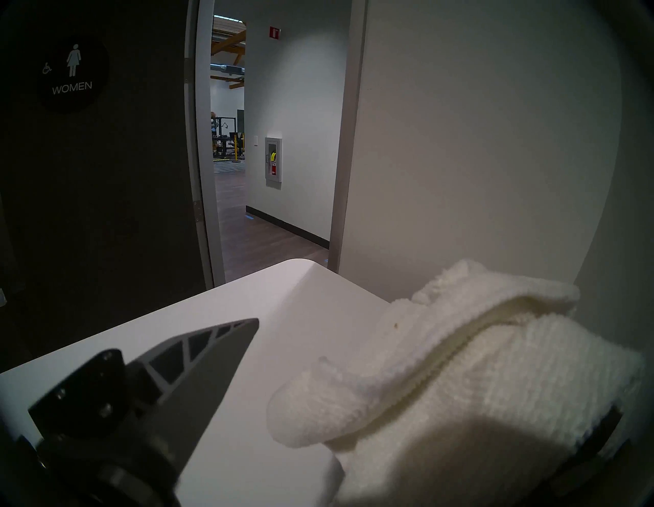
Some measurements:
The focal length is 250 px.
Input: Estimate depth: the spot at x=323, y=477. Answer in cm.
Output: 19.2 centimeters, roughly.
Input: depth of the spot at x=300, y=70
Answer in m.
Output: 2.365 meters from the camera.
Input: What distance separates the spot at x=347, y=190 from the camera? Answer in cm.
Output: About 54.2 centimeters from the camera.
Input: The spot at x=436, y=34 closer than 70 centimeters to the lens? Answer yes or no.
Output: Yes
